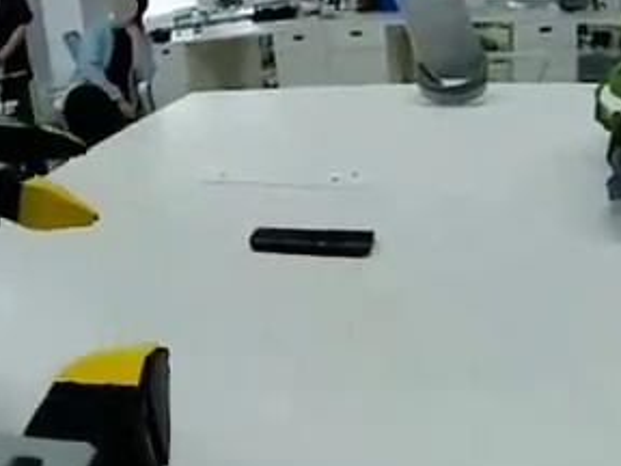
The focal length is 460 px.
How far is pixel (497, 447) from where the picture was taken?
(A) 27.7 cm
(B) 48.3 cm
(A) 27.7 cm
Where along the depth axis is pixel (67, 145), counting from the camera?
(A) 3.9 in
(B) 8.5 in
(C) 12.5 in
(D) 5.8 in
(C) 12.5 in
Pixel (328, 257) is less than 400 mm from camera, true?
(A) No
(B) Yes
(A) No
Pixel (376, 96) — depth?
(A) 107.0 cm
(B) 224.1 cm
(A) 107.0 cm
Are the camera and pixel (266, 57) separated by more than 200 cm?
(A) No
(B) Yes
(B) Yes
